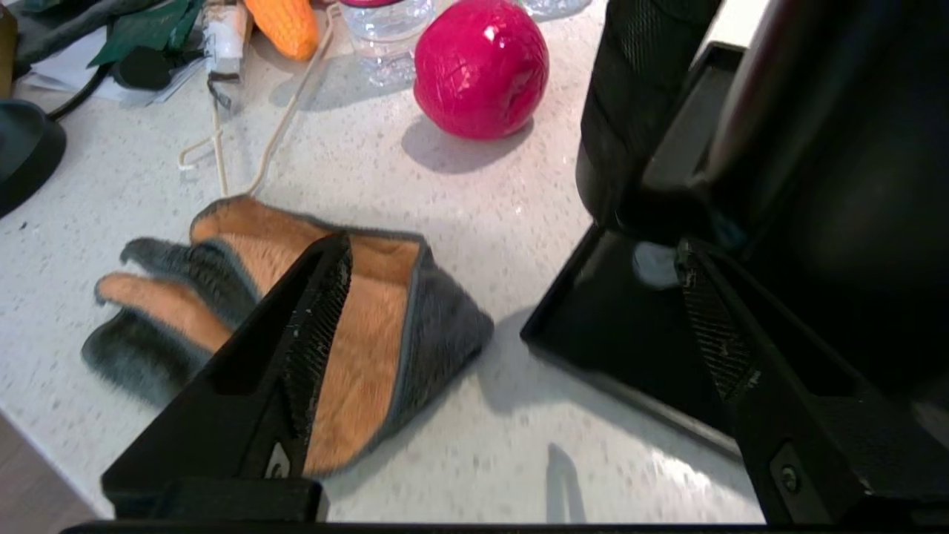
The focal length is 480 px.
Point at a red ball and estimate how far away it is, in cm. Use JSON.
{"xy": [480, 67], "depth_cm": 25.6}
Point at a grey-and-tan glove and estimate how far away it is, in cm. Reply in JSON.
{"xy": [371, 334], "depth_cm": 20.5}
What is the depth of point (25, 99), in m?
0.406
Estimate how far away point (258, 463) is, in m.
0.073
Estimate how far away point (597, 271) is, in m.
0.241
